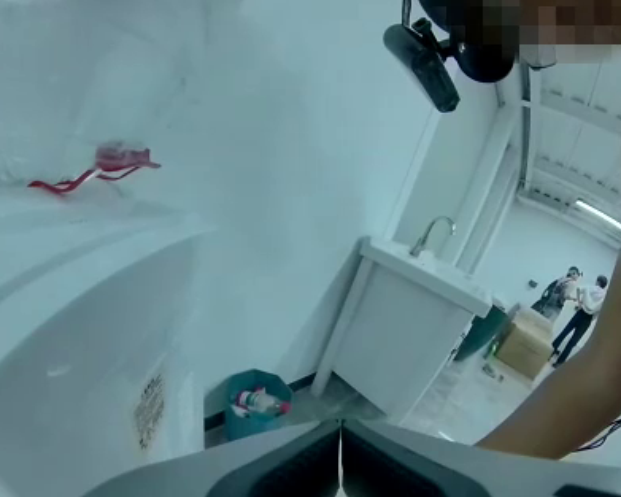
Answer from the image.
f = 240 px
what depth is the white cabinet at
A rough figure will do. Tell me briefly.
The depth is 82cm.
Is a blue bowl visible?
No
Tell me the distance between the camera and the spot at column 381, row 238. A rough figure will do. Tell me briefly.
Roughly 106cm from the viewpoint.
What's the distance to the spot at column 386, row 110 from the camera position? A rough figure will do. Tell me briefly.
Roughly 78cm.
Locate a teal bin with one point.
column 250, row 400
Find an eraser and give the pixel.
I can't tell, because I don't see any eraser.
